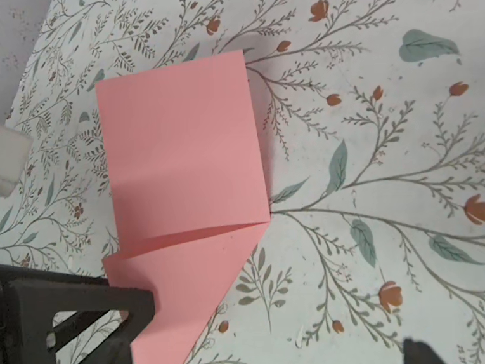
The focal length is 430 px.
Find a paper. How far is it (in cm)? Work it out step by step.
Position in the image: (179, 126)
Edges: (119, 246), (268, 221)
Size in pixels = sqrt((268 - 119)**2 + (246 - 221)**2) = 151 px
Actual size ~ 9.4 cm
Distance from the camera = focal length * actual size / size in pixels = 430 * 9.4 / 151 = 26.8 cm
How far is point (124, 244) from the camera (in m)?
0.263
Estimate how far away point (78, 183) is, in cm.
40.7
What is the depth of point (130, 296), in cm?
23.4
